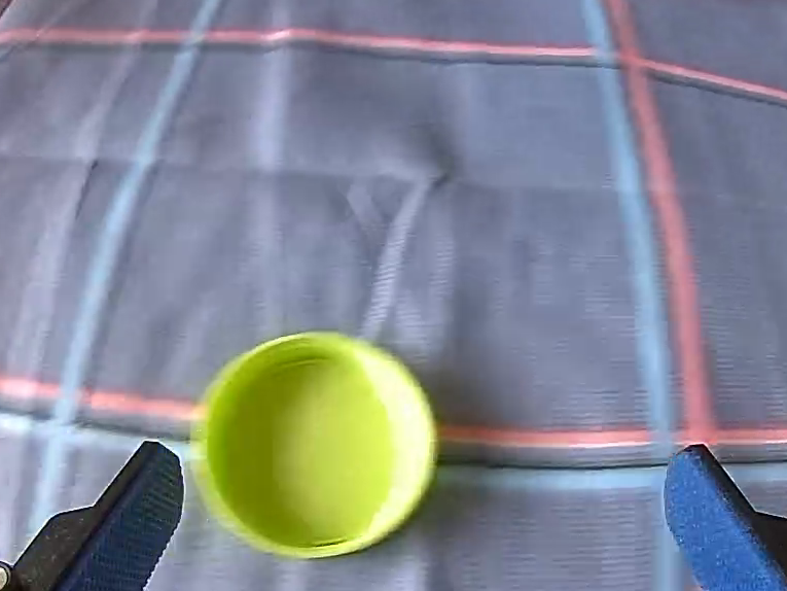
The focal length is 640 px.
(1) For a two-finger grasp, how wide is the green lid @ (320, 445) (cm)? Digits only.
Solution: 6
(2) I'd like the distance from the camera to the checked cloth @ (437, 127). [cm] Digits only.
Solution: 21
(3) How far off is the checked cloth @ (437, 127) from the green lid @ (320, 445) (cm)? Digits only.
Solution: 11
